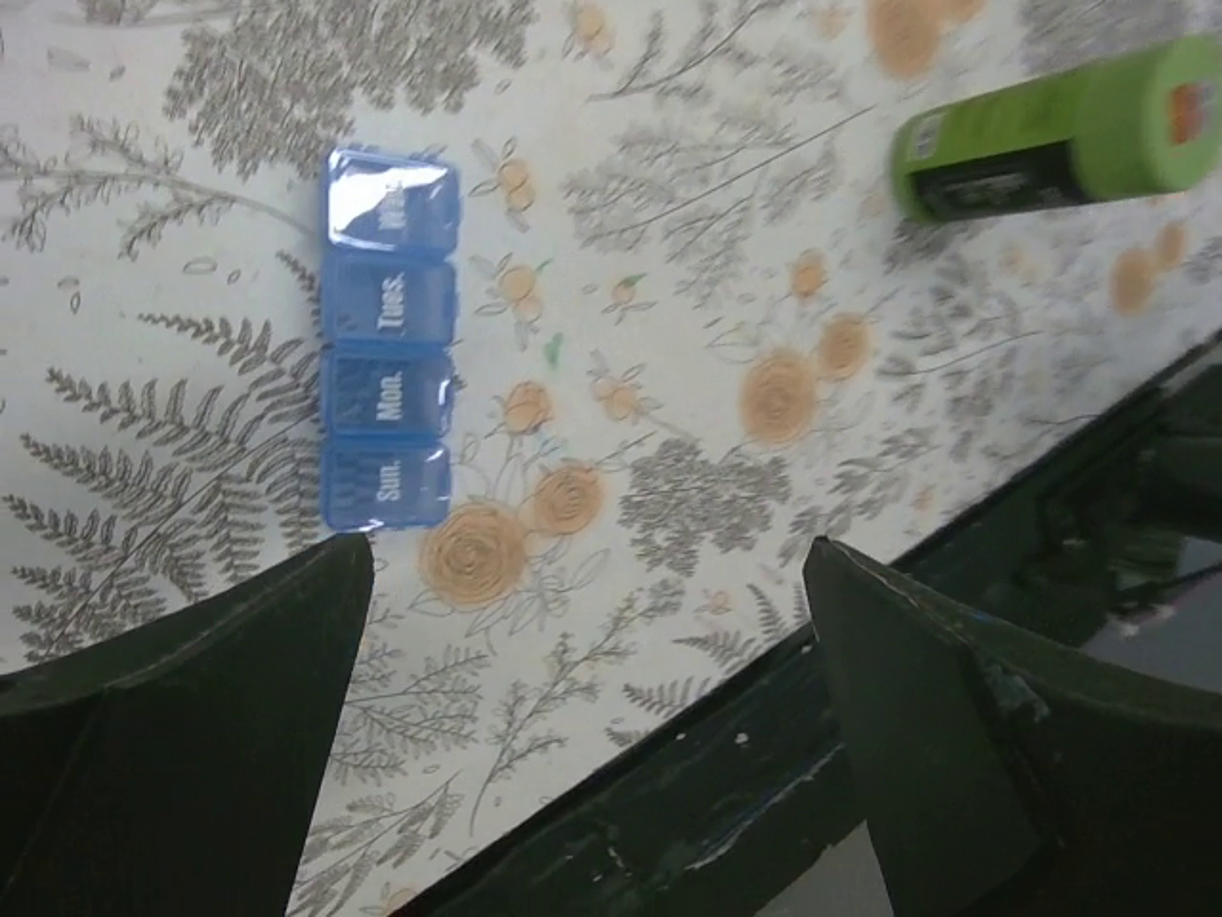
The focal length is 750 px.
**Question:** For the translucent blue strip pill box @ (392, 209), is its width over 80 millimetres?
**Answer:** No

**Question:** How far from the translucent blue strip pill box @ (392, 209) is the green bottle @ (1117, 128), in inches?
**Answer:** About 9.4 inches

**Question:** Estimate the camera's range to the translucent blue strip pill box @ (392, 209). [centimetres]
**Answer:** About 21.8 centimetres

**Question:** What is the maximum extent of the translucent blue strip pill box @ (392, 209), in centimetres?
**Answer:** About 11.1 centimetres

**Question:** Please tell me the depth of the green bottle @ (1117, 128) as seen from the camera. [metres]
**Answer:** About 0.246 metres

